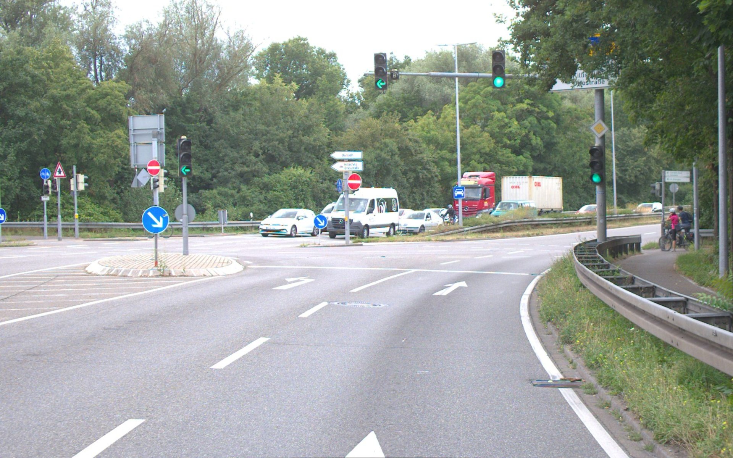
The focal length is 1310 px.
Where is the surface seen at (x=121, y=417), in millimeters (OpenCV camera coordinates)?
(-1732, 1376, 9366)

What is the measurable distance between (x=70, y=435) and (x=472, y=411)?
3167 millimetres

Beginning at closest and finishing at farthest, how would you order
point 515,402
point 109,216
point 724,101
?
point 515,402 < point 724,101 < point 109,216

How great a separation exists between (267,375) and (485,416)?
2.71 m

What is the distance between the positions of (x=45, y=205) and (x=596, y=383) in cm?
6878

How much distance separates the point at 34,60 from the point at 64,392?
229 ft

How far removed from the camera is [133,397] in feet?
34.1

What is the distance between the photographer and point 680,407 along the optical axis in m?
8.97

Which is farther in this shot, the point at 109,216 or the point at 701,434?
the point at 109,216

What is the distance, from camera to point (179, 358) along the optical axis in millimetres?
13236

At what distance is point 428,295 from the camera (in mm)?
24904

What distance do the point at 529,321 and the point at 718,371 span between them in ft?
31.0

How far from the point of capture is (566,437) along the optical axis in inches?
355

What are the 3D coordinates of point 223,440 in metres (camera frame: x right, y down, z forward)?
(-0.91, 1.39, 8.47)

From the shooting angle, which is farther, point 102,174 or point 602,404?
point 102,174

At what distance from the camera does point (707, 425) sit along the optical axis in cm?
801

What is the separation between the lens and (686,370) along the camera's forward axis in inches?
397

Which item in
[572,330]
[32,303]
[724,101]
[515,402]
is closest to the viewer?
[515,402]

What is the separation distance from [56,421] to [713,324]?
5.02m

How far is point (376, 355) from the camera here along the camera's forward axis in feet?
45.9

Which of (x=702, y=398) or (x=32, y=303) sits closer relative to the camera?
(x=702, y=398)

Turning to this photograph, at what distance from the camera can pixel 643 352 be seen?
12.2 meters

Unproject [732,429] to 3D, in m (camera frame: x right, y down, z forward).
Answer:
(2.21, 1.22, 7.83)
